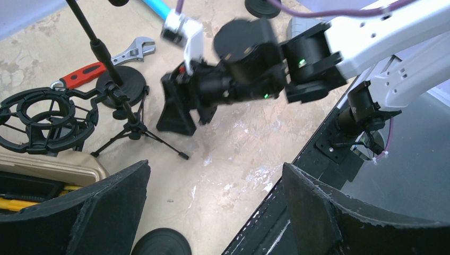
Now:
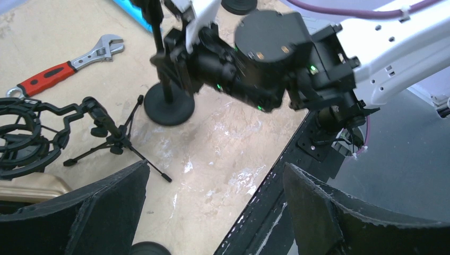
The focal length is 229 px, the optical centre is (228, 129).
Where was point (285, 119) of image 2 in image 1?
[304, 121]
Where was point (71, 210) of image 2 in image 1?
on the gripper
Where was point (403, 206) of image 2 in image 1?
[424, 215]
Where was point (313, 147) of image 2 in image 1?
[331, 149]
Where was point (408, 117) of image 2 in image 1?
[434, 124]
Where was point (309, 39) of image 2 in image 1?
moved
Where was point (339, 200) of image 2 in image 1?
on the gripper
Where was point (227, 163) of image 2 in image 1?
[245, 159]
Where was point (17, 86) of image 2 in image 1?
[60, 80]
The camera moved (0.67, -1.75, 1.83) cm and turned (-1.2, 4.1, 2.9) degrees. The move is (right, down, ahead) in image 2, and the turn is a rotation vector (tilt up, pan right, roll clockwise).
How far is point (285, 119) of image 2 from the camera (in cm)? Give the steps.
Match in image 1: (304, 121)
Lens distortion: small
Without the rotation = (304, 121) rotated by (1.2, -4.1, -2.9) degrees = (286, 113)
Parallax in y = 113 − 119 = -6 px, too small to triangulate
Depth ≈ 54.4 cm
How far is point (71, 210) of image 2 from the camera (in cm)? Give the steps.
Match in image 1: it moves with the camera, so can't triangulate
Depth ≈ 7.2 cm
